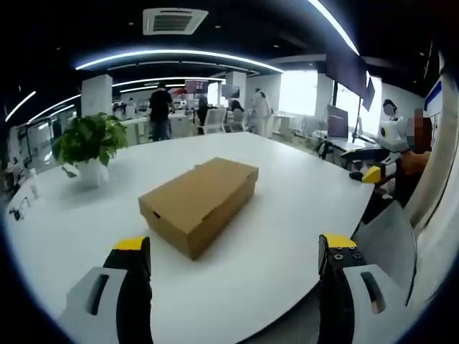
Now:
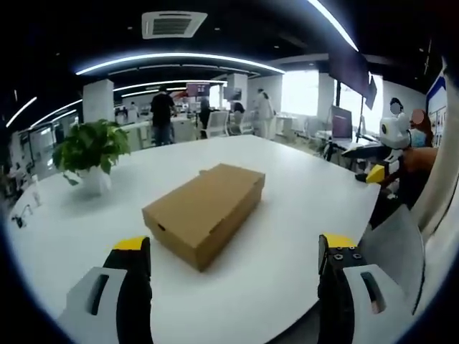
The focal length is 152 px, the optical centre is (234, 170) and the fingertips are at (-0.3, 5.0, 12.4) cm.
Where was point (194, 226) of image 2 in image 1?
[188, 214]
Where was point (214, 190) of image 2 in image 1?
[208, 181]
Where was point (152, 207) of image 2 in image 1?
[148, 196]
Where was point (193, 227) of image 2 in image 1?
[187, 215]
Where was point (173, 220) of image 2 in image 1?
[168, 208]
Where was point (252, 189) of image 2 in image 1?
[244, 182]
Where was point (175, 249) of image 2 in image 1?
[168, 237]
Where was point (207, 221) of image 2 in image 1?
[200, 209]
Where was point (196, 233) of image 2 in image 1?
[189, 221]
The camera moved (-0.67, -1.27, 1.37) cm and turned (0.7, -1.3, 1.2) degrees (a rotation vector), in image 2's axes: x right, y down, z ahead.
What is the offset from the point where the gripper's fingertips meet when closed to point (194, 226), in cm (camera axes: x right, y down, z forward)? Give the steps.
In image 1: (188, 214)
Lens distortion: small
With the camera's turn undone = (188, 214) rotated by (-0.7, 1.3, -1.2) degrees = (193, 217)
Parallax in y = 217 - 226 = -9 px, too small to triangulate
Depth by eye ~ 23.9 cm
Right of the camera ~ -6.9 cm
Down from the camera ~ 9.4 cm
Offset = (right, down, depth) - fingertips = (-6.9, 9.4, 23.9) - (-0.3, 5.0, 12.4) = (-6.6, 4.4, 11.5) cm
Would the fingertips close on that exact spot? no
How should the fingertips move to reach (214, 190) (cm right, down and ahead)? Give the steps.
In image 1: (208, 181)
Lens distortion: small
With the camera's turn undone = (208, 181) rotated by (-0.7, 1.3, -1.2) degrees = (212, 183)
Parallax in y = 183 - 190 = -7 px, too small to triangulate
Depth by eye ~ 34.6 cm
Right of the camera = (x - centre x) * depth / focal length = (214 - 234) * 34.6 / 152 = -4.6 cm
Down from the camera = (y - centre y) * depth / focal length = (190 - 170) * 34.6 / 152 = 4.6 cm
Offset = (right, down, depth) - fingertips = (-4.6, 4.6, 34.6) - (-0.3, 5.0, 12.4) = (-4.3, -0.4, 22.2) cm
Would the fingertips close on that exact spot? no
